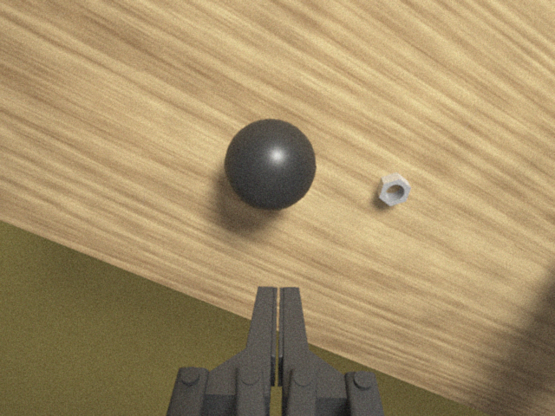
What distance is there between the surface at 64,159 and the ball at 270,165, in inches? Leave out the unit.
6.3
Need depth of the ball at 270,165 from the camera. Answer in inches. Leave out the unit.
8.4
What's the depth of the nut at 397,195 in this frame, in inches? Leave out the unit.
11.0
